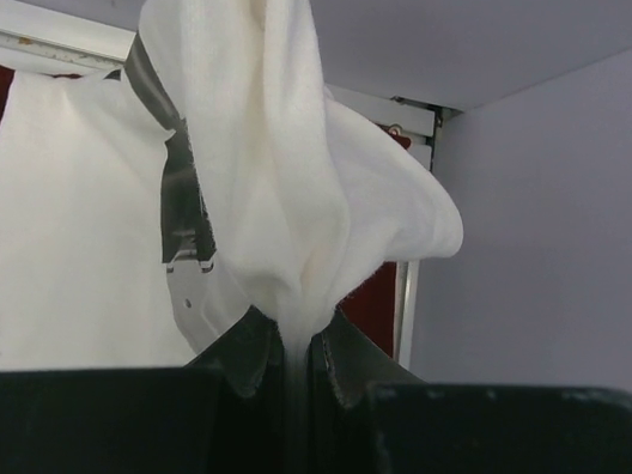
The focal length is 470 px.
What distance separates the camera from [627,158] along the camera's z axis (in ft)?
0.876

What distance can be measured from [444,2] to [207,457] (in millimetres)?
256

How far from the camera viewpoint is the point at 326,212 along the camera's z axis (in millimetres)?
113

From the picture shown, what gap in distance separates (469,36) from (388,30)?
0.046 m

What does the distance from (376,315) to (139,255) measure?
162 mm

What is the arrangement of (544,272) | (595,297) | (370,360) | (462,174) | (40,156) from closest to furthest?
(370,360)
(40,156)
(595,297)
(544,272)
(462,174)

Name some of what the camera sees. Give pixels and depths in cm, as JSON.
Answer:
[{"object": "dark red t-shirt", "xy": [378, 296], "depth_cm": 33.0}, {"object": "white t-shirt", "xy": [256, 155], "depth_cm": 11.7}]

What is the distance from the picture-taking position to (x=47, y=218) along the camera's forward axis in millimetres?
251

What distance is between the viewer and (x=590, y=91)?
292mm

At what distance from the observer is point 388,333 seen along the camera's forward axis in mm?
332

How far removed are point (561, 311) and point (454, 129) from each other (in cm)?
17.9

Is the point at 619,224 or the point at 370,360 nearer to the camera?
the point at 370,360

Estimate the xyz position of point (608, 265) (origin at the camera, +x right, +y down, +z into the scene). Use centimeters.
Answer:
(16.5, 1.6, 26.9)

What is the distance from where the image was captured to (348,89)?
0.358m

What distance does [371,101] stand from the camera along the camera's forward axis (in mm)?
364

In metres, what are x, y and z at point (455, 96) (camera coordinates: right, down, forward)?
(0.106, -0.107, 0.361)

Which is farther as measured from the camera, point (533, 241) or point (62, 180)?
point (533, 241)

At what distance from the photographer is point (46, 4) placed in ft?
0.873
